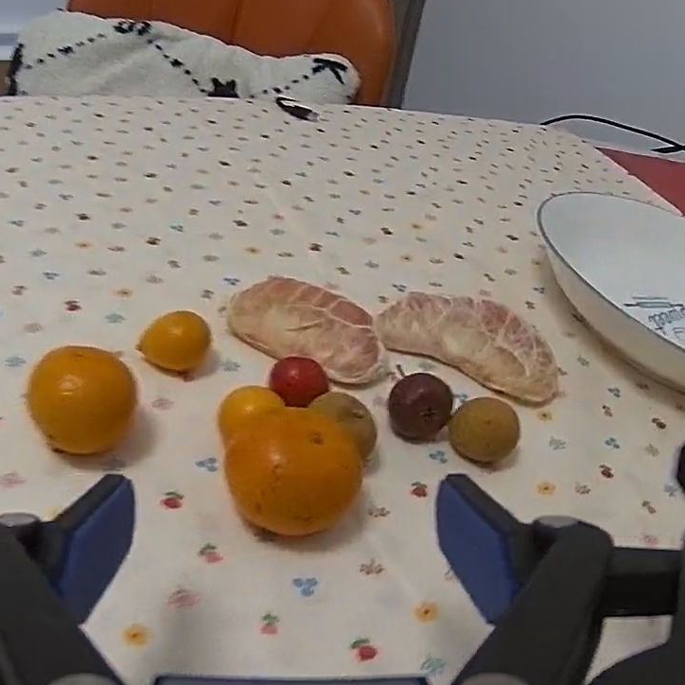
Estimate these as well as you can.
Suppose the brown fruit at (420, 404) and the red fruit at (299, 377) switched positions. On which side of the red fruit at (299, 377) would the brown fruit at (420, 404) then be, right or left? Answer: left
If the brown fruit at (420, 404) drifted to the right in the image and the red fruit at (299, 377) didn't move, would the two get closer horizontally? Answer: no
If the image were mistakenly rotated 180 degrees, which side of centre would the white plate at (673, 292) land on, right or left? Answer: left
